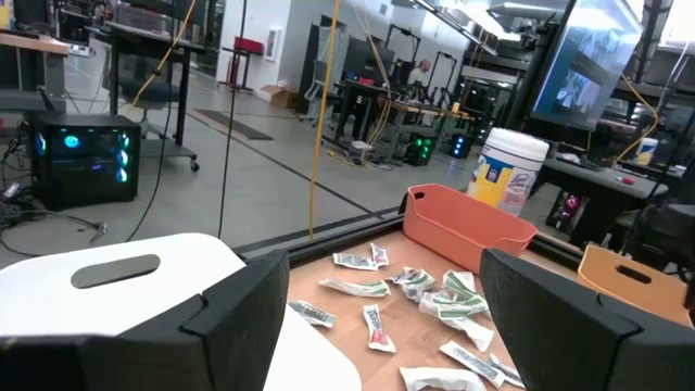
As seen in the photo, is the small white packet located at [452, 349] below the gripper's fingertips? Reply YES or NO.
YES

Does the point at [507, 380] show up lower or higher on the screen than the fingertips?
lower

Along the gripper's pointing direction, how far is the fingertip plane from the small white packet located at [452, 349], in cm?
18.1

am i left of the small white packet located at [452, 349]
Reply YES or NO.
YES

